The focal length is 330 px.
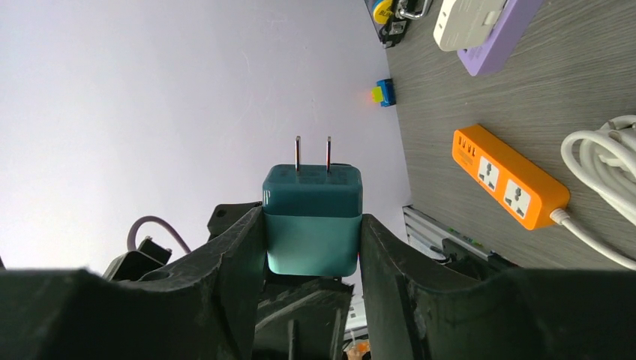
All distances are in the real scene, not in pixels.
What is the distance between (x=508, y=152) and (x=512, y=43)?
118mm

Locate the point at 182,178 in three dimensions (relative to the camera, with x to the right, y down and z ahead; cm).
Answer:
(-31.0, -0.5, 73.1)

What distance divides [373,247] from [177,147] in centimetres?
70.5

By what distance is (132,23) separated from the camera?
67.5 cm

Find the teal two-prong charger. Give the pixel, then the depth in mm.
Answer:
[312,222], 131 mm

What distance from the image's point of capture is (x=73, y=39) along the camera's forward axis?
2.190ft

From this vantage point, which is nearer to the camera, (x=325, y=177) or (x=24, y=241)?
(x=325, y=177)

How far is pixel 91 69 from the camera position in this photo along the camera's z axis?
67.8 cm

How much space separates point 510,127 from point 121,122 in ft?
2.397

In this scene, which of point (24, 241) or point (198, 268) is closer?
point (198, 268)

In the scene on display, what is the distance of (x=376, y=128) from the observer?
30.30 inches

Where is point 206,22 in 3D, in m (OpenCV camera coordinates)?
(-0.243, -0.340, 0.692)

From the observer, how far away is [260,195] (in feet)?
2.486

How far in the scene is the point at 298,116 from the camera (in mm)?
744

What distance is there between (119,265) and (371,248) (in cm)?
18.2

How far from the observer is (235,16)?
69.7 cm

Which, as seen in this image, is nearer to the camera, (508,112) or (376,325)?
(376,325)

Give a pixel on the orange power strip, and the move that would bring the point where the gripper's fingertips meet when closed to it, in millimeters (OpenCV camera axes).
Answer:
[508,176], offset (209, -22, 201)

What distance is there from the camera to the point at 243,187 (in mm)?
751
